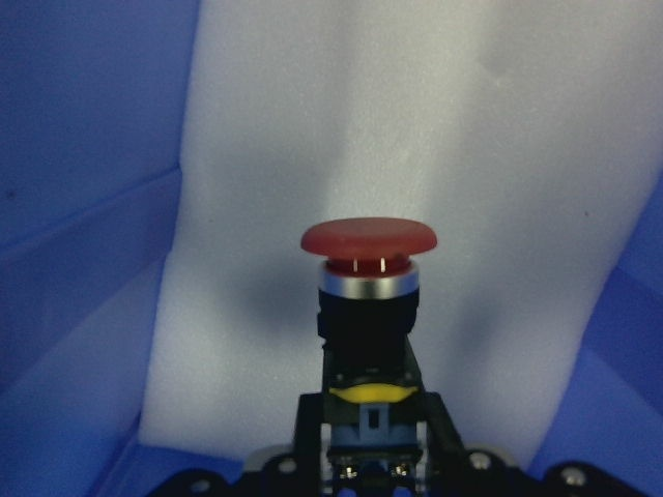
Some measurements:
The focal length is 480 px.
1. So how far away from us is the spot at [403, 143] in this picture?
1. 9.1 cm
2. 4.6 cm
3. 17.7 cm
3.
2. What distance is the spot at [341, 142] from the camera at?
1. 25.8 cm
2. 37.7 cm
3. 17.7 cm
3.
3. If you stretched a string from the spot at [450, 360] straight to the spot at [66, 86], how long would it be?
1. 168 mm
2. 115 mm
1.
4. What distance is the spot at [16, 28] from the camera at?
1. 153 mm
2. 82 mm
2.
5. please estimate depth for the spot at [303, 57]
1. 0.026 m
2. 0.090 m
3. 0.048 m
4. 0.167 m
4.
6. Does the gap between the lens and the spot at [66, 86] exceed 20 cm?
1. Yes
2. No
2.
